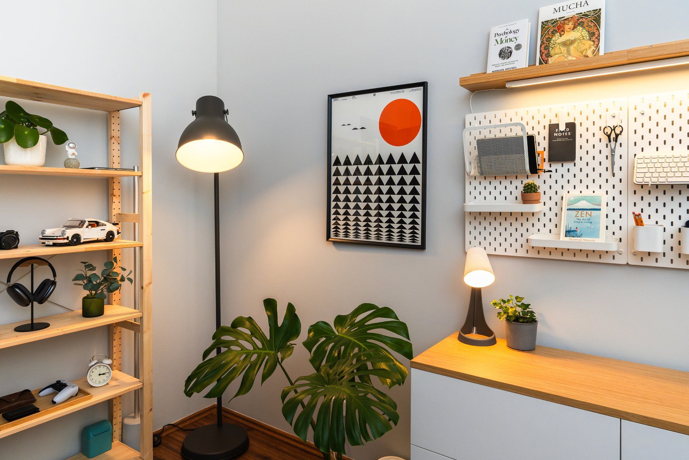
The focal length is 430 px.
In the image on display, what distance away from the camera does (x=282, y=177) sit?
8.02ft

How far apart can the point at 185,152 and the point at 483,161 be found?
4.65 ft

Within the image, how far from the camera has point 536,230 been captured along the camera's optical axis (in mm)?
1650

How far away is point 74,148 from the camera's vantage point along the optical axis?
1903mm

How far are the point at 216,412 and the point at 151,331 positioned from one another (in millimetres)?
889

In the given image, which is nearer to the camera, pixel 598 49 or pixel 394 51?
pixel 598 49

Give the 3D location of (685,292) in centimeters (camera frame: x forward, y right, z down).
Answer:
(142, 113, 21)

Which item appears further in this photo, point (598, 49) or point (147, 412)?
point (147, 412)

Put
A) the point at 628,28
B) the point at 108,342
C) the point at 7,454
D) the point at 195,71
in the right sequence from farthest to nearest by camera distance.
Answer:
the point at 195,71, the point at 108,342, the point at 7,454, the point at 628,28

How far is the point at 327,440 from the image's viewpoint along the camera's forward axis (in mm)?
1258

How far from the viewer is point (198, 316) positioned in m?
2.70

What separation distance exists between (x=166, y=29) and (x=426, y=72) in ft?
5.15

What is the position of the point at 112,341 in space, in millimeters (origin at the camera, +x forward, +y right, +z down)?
(2201, -1203, 574)

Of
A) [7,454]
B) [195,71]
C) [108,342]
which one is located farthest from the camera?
[195,71]

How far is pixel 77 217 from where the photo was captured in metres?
2.08

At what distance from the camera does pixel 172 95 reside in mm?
2508

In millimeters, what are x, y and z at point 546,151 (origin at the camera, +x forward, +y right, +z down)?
(1614, 766, -297)

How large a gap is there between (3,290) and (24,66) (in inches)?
39.3

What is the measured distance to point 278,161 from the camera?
246 centimetres

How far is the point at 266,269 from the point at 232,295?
0.38m

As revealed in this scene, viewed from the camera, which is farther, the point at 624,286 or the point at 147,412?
the point at 147,412

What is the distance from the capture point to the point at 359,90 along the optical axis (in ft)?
6.97

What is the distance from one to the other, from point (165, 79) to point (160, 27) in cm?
28
